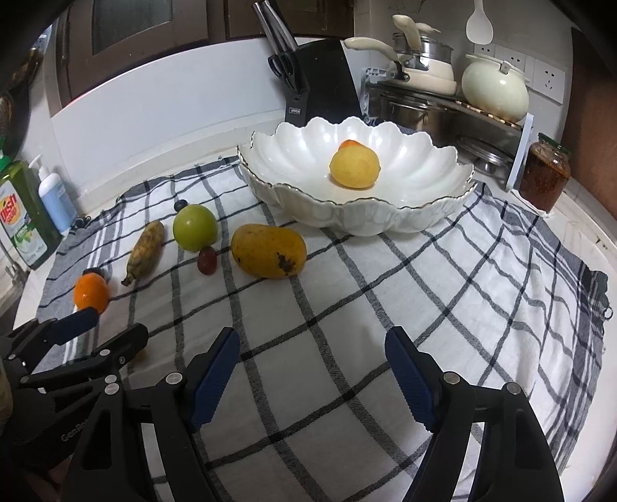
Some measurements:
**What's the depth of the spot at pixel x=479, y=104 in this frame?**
~12.0 in

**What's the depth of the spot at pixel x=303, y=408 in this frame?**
~5.1 in

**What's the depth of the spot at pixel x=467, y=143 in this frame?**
~14.3 in

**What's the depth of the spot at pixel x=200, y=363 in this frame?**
~3.2 in

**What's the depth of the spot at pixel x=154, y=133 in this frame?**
~13.8 in

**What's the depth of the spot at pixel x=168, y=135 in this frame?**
~14.6 in

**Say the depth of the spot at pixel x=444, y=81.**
~13.3 in

